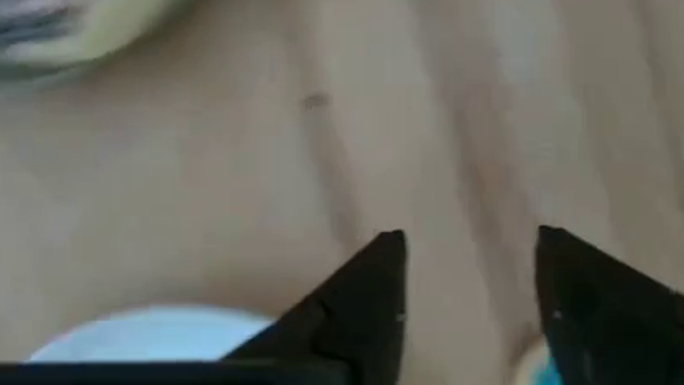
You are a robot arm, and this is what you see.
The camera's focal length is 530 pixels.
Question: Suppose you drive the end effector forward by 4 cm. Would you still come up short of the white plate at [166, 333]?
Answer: Yes

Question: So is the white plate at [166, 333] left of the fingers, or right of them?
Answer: Left

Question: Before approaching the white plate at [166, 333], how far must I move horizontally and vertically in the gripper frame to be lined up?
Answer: Left: 10.9 cm; down: 8.4 cm

